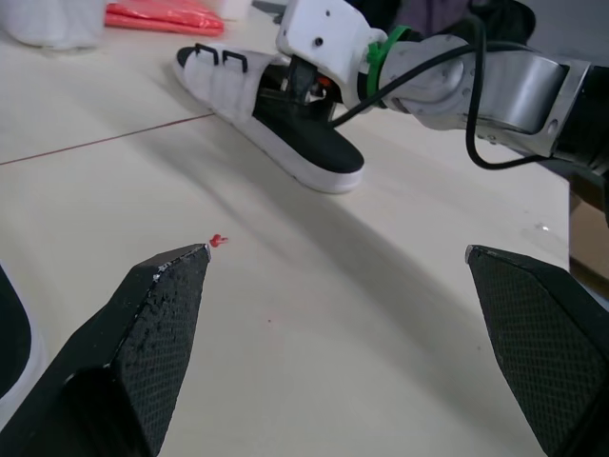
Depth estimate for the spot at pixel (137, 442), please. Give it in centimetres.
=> 6.3 centimetres
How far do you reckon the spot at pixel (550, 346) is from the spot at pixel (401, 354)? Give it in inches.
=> 6.3 inches
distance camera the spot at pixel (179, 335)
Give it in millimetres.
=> 80 millimetres
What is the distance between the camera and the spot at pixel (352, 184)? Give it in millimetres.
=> 343 millimetres
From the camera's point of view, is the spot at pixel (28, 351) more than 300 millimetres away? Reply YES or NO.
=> NO
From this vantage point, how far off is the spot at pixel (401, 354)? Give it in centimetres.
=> 22.0 centimetres
